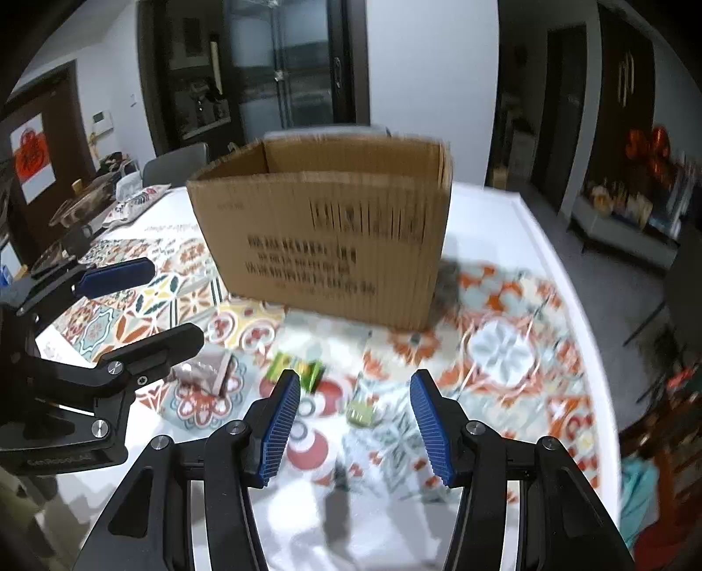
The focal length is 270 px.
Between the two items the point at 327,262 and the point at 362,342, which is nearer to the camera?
the point at 327,262

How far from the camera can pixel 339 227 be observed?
19.0 cm

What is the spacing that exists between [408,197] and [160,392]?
0.954 feet

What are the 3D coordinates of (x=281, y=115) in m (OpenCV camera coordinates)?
(-0.423, -1.063, 1.232)

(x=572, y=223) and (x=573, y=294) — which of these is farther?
(x=572, y=223)

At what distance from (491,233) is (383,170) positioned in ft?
0.724

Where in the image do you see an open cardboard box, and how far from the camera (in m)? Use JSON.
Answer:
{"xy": [325, 237], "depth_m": 0.202}

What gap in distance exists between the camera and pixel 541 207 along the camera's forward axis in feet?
6.886

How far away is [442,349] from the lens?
0.247 m

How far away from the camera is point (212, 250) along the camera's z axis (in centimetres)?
25.5

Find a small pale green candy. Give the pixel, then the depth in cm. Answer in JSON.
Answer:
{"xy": [360, 411], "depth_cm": 19.9}

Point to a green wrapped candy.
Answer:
[299, 371]

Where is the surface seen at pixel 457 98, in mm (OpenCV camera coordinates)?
(468, -930, 909)

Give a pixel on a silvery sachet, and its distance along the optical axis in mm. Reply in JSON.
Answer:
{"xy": [206, 371], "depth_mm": 221}

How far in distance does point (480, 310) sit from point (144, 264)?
0.314 meters

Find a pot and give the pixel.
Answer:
(84,204)

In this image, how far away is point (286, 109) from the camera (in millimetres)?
1196

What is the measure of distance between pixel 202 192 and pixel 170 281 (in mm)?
216

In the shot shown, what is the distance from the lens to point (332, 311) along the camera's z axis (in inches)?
10.61

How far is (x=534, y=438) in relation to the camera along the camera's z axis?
0.173 meters

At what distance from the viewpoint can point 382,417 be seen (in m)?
0.205

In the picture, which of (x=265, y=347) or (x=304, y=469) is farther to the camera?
(x=265, y=347)

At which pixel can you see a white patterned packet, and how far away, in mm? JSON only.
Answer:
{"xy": [136, 202], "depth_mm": 553}
